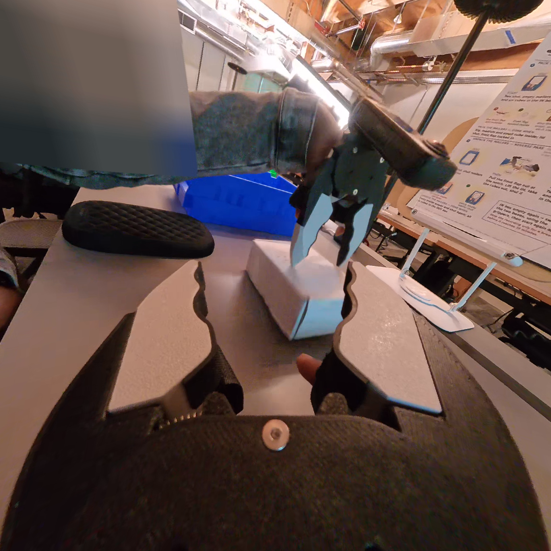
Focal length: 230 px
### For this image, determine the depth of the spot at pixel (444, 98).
Approx. 4166 millimetres

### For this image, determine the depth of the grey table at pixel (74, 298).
Approx. 210 millimetres

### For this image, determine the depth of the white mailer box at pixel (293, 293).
Approx. 241 millimetres

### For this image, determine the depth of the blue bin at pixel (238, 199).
Approx. 451 millimetres

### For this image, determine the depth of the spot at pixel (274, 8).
Approx. 3644 millimetres

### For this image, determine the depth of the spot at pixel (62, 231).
Approx. 271 millimetres

